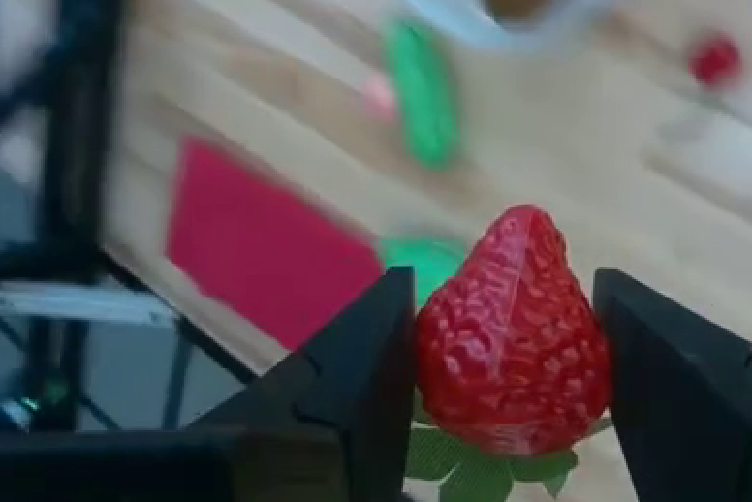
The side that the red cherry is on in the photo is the right.
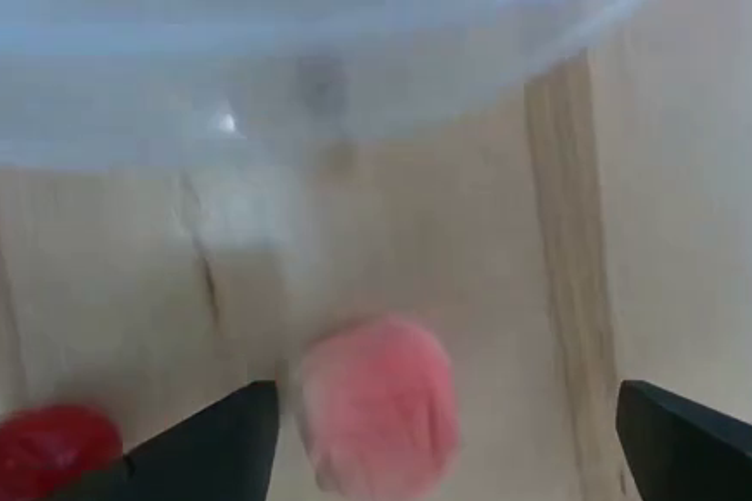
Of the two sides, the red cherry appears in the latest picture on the left.
